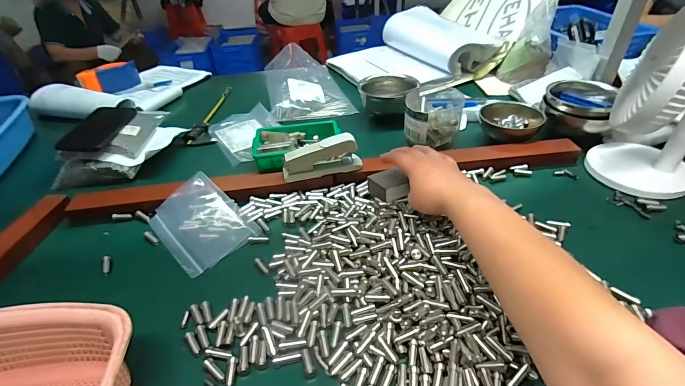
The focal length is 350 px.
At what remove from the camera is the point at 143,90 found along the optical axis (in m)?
0.928

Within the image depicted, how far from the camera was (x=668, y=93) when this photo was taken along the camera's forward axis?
42.0 centimetres

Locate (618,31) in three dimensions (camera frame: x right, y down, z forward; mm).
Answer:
(507, -297, 641)

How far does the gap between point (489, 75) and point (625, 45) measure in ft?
1.004

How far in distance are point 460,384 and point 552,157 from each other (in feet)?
1.452

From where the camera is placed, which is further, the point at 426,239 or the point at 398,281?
the point at 426,239

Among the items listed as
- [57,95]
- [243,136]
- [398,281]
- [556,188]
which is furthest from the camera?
[57,95]

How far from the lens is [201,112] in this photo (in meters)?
0.927

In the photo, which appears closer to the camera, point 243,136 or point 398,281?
point 398,281

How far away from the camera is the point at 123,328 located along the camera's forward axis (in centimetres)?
30.1

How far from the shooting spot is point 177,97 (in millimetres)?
902

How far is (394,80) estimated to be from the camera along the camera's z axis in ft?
2.477

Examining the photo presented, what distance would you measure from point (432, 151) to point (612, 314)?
11.65 inches

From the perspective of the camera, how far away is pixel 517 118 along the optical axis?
2.190 ft

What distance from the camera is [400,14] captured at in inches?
42.85

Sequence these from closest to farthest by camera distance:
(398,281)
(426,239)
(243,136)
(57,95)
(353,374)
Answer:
1. (353,374)
2. (398,281)
3. (426,239)
4. (243,136)
5. (57,95)

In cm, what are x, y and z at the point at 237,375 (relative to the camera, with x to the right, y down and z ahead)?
(-10.2, 17.7, 34.1)

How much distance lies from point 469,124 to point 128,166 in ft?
2.129

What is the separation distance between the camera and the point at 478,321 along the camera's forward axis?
1.141 feet

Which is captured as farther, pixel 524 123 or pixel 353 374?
pixel 524 123

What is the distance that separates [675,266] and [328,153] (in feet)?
1.566

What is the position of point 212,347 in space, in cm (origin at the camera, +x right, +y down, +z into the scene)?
(-13.3, 15.9, 36.1)

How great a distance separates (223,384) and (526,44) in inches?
35.12
